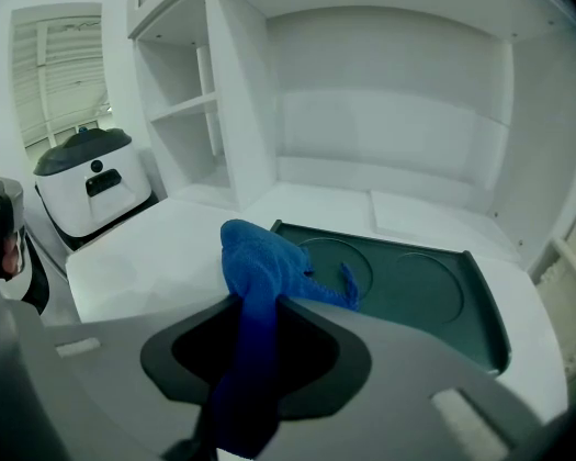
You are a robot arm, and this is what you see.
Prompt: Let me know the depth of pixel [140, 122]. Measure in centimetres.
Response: Roughly 62.3 centimetres

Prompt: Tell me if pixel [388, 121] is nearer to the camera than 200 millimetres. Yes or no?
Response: No

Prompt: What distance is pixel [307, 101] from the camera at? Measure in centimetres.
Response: Roughly 39.9 centimetres

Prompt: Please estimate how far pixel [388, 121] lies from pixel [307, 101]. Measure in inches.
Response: Roughly 9.1 inches

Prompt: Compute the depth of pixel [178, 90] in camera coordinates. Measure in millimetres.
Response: Roughly 338 millimetres

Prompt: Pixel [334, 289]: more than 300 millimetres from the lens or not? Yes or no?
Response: No

